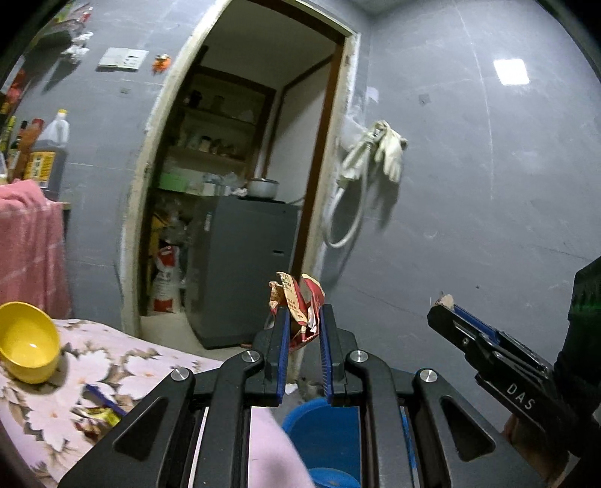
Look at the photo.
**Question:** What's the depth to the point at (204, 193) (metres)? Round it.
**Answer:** 1.84

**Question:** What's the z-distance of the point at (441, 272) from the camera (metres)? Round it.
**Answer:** 0.63

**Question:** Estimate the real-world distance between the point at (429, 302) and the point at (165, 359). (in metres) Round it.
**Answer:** 0.73

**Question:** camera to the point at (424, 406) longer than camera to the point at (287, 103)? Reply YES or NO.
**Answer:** NO

